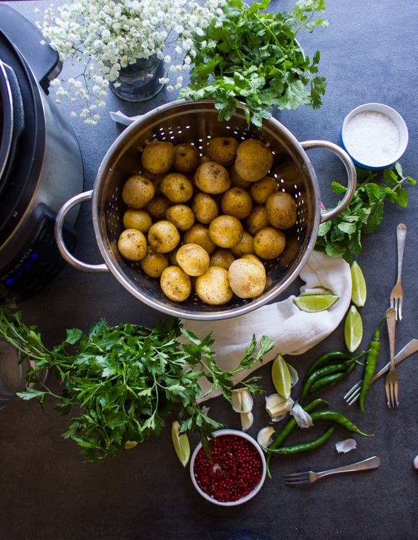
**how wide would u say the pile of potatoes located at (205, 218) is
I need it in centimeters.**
21.3 cm

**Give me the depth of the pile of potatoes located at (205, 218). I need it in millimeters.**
829 mm

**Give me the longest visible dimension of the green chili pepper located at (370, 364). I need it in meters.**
0.135 m

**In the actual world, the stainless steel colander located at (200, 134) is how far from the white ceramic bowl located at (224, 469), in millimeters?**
452 mm

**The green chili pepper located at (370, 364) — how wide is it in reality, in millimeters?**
14 mm

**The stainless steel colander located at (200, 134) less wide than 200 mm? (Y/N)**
N

